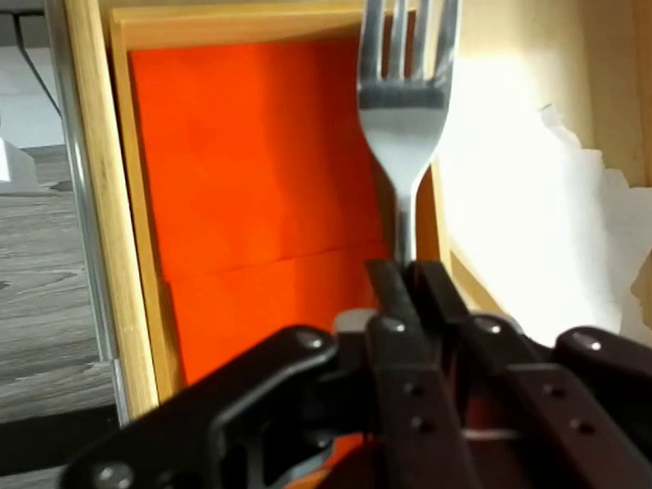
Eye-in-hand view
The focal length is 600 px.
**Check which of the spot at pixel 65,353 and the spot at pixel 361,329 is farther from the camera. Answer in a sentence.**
I'd go with the spot at pixel 65,353.

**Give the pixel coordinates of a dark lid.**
This photo doesn't show any dark lid.

